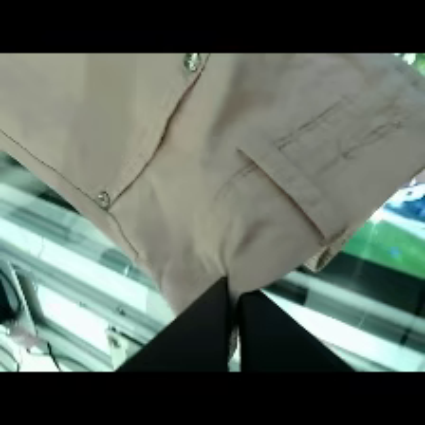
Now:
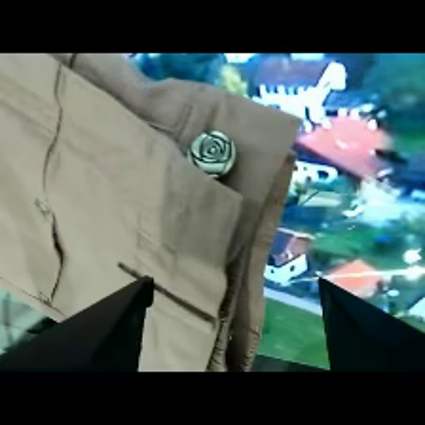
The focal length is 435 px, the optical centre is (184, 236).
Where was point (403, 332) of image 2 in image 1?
on the gripper
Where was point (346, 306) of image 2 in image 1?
on the gripper
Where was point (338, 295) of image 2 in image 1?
on the gripper
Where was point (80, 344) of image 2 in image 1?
on the gripper
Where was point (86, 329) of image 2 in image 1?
on the gripper
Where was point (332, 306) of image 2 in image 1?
on the gripper
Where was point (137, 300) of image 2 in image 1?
on the gripper
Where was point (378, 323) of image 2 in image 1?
on the gripper
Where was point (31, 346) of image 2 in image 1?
on the gripper
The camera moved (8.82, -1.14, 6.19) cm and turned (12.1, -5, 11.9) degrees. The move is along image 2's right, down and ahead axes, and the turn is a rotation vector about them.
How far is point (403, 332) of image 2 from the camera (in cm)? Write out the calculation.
Same point in image 1: it moves with the camera, so can't triangulate
Estimated depth ≈ 11.8 cm
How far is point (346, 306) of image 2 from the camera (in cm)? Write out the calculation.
Same point in image 1: it moves with the camera, so can't triangulate
Estimated depth ≈ 13.7 cm
